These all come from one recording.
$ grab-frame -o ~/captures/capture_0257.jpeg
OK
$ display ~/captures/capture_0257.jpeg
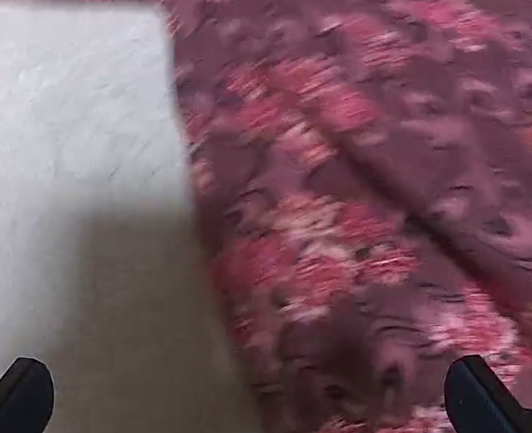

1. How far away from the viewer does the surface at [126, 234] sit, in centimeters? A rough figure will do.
18 centimetres
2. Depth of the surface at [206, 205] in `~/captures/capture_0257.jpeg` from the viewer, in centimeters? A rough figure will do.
17 centimetres
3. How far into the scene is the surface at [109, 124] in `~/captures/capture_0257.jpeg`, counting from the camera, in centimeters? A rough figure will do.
20 centimetres
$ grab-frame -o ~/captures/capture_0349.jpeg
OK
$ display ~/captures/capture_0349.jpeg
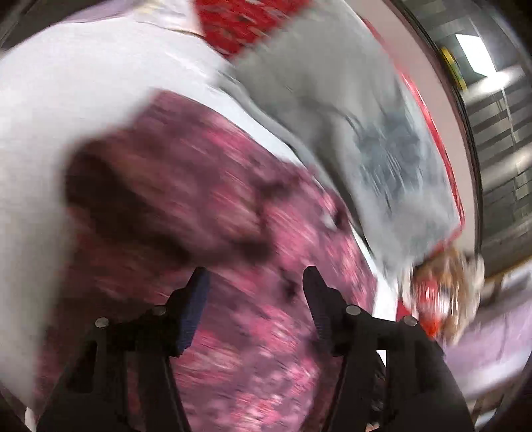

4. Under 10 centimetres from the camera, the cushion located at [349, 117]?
no
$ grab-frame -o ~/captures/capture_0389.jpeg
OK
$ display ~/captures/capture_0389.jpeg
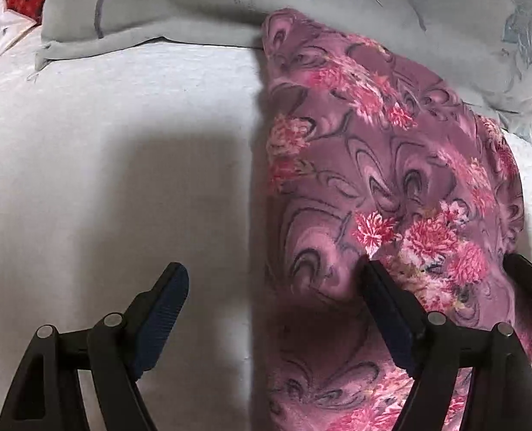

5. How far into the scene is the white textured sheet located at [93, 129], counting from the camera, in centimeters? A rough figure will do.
16 centimetres
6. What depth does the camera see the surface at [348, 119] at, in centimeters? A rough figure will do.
11 centimetres
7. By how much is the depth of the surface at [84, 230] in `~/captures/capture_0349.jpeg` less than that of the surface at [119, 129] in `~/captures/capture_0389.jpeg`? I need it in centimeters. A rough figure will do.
6 centimetres
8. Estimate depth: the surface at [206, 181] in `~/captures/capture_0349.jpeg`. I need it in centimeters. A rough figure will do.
17 centimetres
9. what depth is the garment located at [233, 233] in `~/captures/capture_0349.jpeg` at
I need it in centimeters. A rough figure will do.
17 centimetres
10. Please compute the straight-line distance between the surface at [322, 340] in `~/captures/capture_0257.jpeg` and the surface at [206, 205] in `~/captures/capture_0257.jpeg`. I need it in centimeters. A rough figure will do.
7 centimetres
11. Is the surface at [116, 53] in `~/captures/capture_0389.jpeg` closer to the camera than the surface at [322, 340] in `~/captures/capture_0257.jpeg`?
no
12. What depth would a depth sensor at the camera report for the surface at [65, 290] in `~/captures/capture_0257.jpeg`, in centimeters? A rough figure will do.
18 centimetres
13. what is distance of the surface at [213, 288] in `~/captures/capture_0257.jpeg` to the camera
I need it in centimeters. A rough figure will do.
17 centimetres
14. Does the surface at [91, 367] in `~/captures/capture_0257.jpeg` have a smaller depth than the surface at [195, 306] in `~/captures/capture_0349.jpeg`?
no
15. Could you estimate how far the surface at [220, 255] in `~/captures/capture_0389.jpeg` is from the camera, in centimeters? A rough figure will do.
13 centimetres
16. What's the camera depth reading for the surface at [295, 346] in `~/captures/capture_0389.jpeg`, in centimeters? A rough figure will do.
9 centimetres
